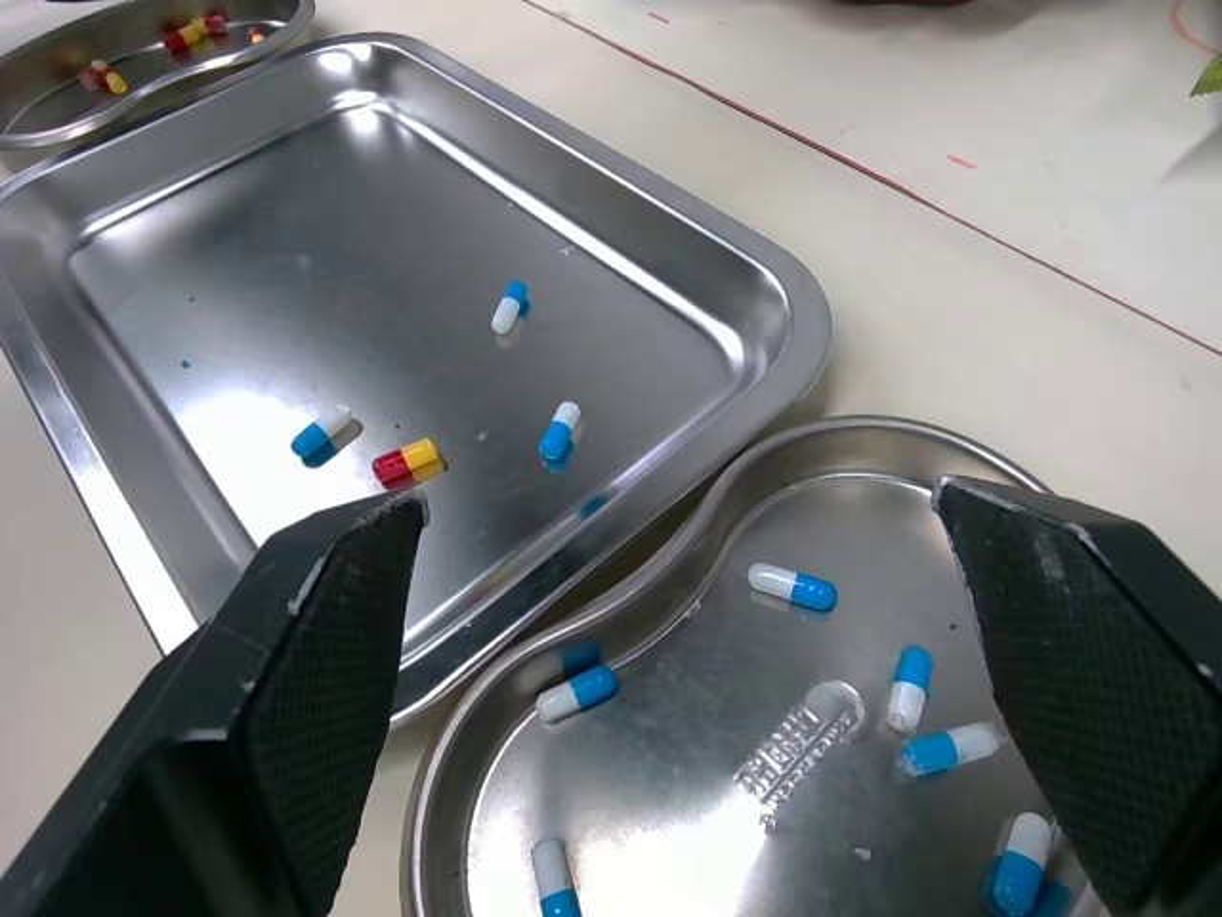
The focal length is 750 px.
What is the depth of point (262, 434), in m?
0.243
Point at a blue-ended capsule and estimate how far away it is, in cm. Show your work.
Pixel: (316, 438)
Endpoints: (302, 458), (349, 410)
Span in the image = √((349 − 302)² + (458 − 410)²) = 67 px
Actual span ≈ 2.1 cm
Distance from the camera = focal length × actual span / span in the image = 750 × 2.1 / 67 = 23.5 cm
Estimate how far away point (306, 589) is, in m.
0.068
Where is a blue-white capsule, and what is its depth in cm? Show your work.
Pixel: (804, 591)
Endpoints: (749, 571), (835, 600)
Span in the image = √((835 − 749)² + (600 − 571)²) = 91 px
Actual span ≈ 2.3 cm
Distance from the camera = focal length × actual span / span in the image = 750 × 2.3 / 91 = 19.0 cm
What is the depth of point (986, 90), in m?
0.317
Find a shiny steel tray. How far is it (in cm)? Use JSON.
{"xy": [294, 247], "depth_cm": 30.0}
